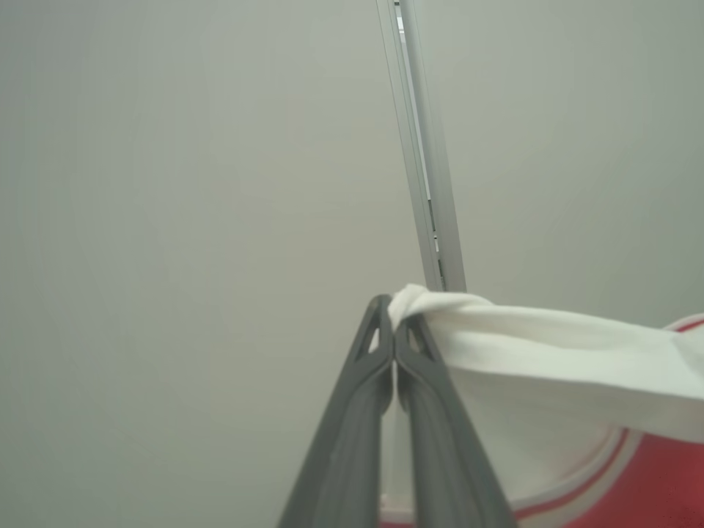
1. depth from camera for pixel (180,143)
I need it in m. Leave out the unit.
0.509
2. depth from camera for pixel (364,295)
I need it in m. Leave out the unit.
0.572
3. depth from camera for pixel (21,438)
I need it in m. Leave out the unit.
0.481
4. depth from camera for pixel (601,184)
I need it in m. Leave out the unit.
0.556
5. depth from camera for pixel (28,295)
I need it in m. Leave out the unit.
0.480
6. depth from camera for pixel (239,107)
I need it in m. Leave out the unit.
0.520
